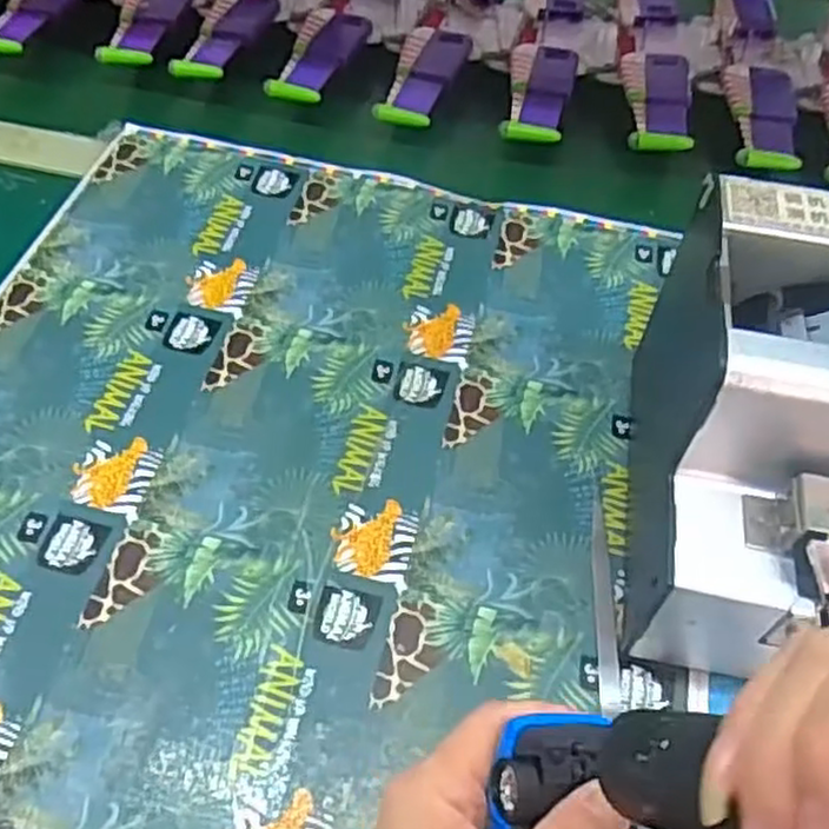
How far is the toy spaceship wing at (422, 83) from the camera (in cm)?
62.4
